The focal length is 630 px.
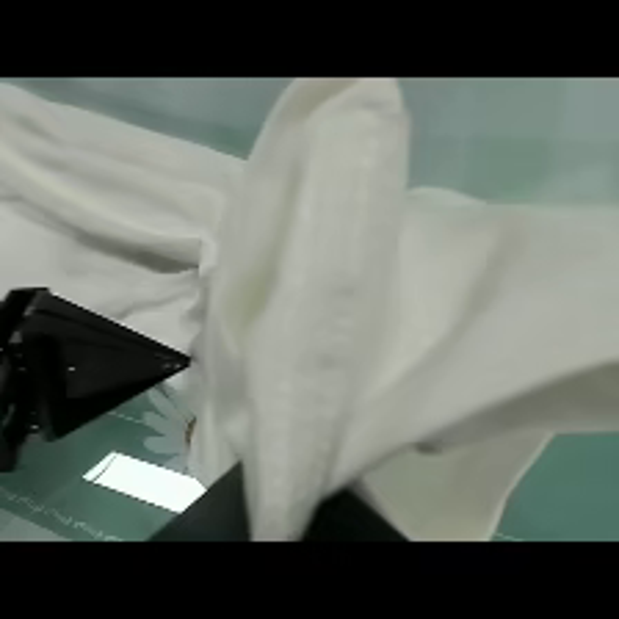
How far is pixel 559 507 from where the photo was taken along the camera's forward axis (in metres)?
0.34

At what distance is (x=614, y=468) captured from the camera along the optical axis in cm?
32.0

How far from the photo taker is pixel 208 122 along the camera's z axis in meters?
0.39

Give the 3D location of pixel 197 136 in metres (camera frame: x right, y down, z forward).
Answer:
(-0.044, -0.131, 0.398)

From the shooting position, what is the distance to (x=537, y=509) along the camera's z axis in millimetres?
346

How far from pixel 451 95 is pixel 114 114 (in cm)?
22.4

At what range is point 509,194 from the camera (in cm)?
31.8

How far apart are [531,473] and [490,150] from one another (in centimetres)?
17.2

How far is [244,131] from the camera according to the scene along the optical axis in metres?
0.38

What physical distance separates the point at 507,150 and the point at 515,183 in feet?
0.06

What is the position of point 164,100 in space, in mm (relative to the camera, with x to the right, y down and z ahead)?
(-66, -154, 401)

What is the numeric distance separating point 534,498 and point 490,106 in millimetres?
206

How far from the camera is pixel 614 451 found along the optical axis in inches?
12.60

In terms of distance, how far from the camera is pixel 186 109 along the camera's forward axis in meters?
0.40

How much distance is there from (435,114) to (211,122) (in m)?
0.14

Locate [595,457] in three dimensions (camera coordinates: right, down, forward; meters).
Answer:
(0.167, 0.057, 0.325)

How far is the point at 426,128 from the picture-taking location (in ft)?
1.08

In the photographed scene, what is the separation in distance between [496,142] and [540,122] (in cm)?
2.1
